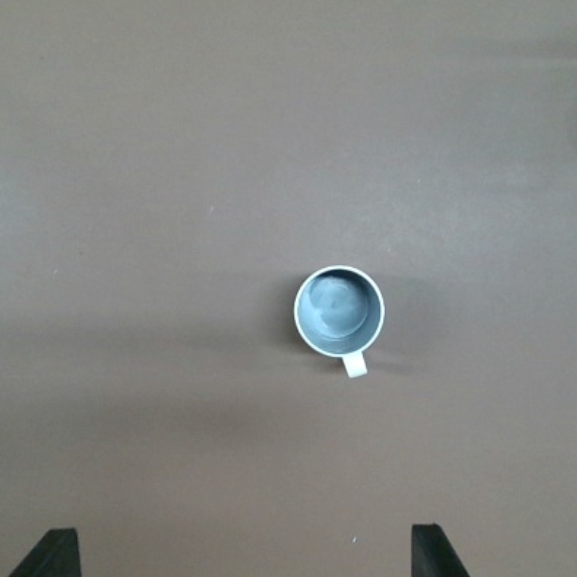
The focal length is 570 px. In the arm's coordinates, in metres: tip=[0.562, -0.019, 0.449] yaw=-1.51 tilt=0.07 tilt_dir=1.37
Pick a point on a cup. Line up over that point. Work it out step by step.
Cup: pixel (337, 309)
Spot straight below the gripper: (300, 345)
Offset right in the picture ≈ 0.039 m
Offset up in the picture ≈ 0.038 m
Picture right, in the arm's axes = (cos(yaw), sin(yaw)) = (cos(-1.51), sin(-1.51)) = (0.061, -0.998)
Picture up, in the arm's axes = (-sin(yaw), cos(yaw)) = (0.998, 0.061)
Move = offset right * picture right + offset up * picture up = 0.039 * (0.061, -0.998) + 0.038 * (0.998, 0.061) = (0.040, -0.037) m
New position = tip + move = (0.562, -0.019) + (0.040, -0.037) = (0.602, -0.056) m
Distance to move = sqrt(0.040^2 + (-0.037)^2) = 0.054 m
Lined up before the move (within 0.02 m)? 0.054 >= 0.02, so no
